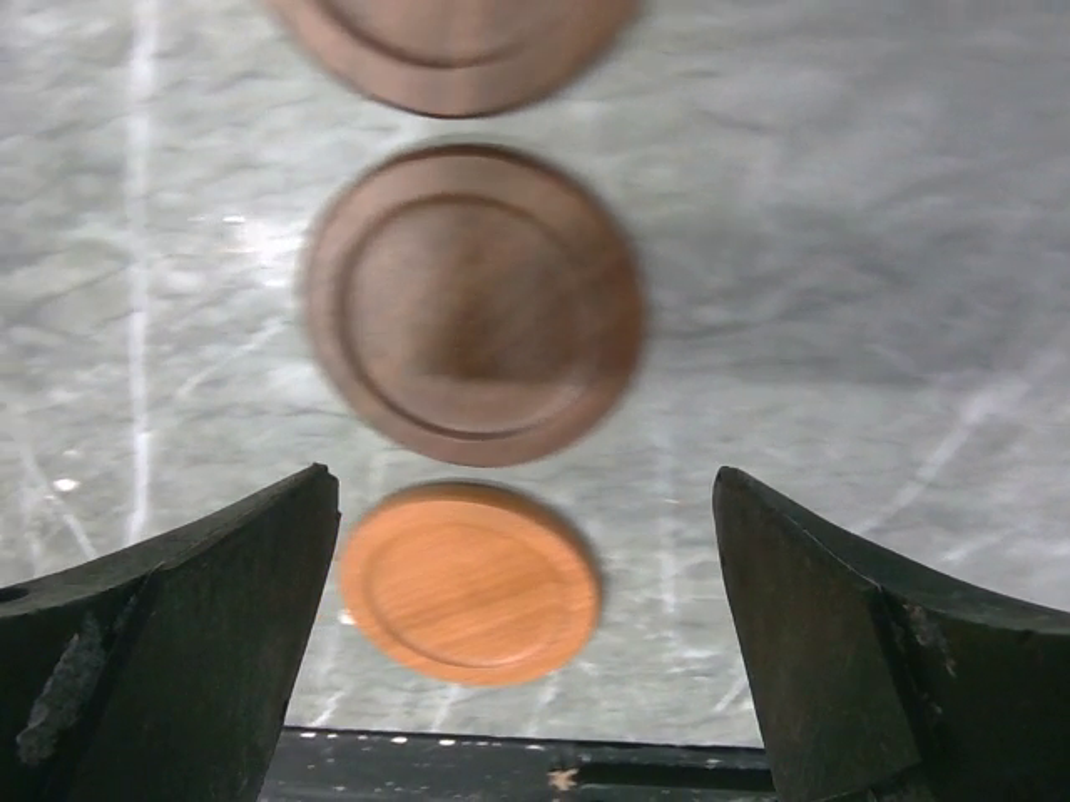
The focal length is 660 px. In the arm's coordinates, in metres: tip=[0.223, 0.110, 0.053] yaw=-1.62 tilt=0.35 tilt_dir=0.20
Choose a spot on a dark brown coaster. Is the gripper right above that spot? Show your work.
Dark brown coaster: pixel (473, 301)
Going straight down, the gripper lands at: (543, 389)
Error right in the picture ≈ -0.018 m
Error up in the picture ≈ 0.026 m
Picture right, in the arm's axes = (cos(yaw), sin(yaw)) = (cos(-1.62), sin(-1.62)) = (-0.049, -0.999)
Picture up, in the arm's axes = (-sin(yaw), cos(yaw)) = (0.999, -0.049)
Move = error right · picture right + error up · picture up = -0.018 · (-0.049, -0.999) + 0.026 · (0.999, -0.049) = (0.027, 0.017) m
New position = tip + move = (0.223, 0.110) + (0.027, 0.017) = (0.250, 0.127) m
Length of the move = √(0.027² + 0.017²) = 0.032 m
Lined up (within 0.02 m)? 0.032 ≥ 0.02, so no
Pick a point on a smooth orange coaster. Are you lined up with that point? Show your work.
Smooth orange coaster: pixel (472, 582)
Going straight down, the gripper lands at: (543, 389)
Error right in the picture ≈ -0.024 m
Error up in the picture ≈ -0.073 m
Picture right, in the arm's axes = (cos(yaw), sin(yaw)) = (cos(-1.62), sin(-1.62)) = (-0.049, -0.999)
Picture up, in the arm's axes = (-sin(yaw), cos(yaw)) = (0.999, -0.049)
Move = error right · picture right + error up · picture up = -0.024 · (-0.049, -0.999) + (-0.073) · (0.999, -0.049) = (-0.072, 0.028) m
New position = tip + move = (0.223, 0.110) + (-0.072, 0.028) = (0.151, 0.138) m
Length of the move = √((-0.072)² + 0.028²) = 0.077 m
Lined up (within 0.02 m)? 0.077 ≥ 0.02, so no
